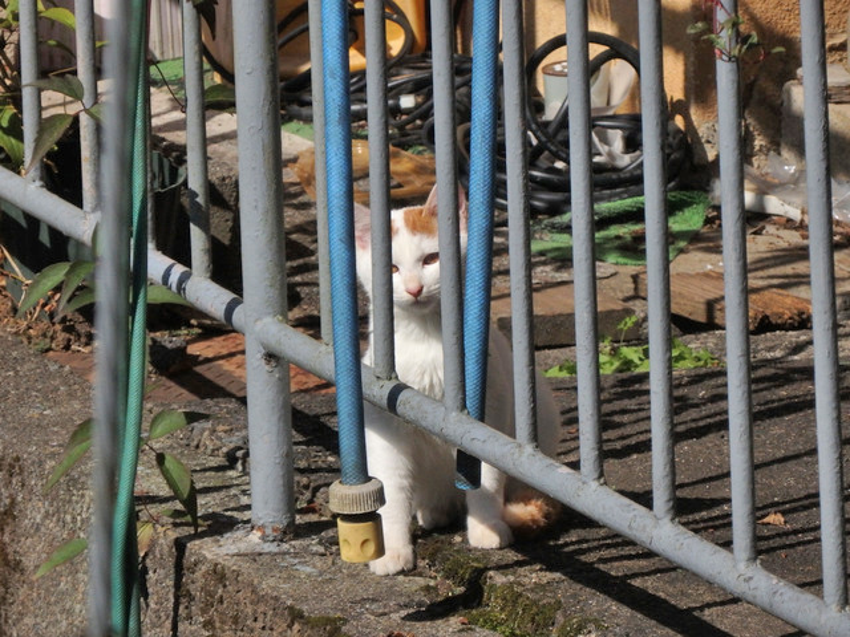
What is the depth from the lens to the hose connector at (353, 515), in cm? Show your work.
Edges: (356, 483), (356, 563)
True span parallel to the image plane ≈ 5.8 cm
Span in the image = 563 − 483 = 80 px
Focal length ≈ 9010 px
Distance from the camera = focal length × true span / span in the image = 9010 × 5.8 / 80 = 653.2 cm
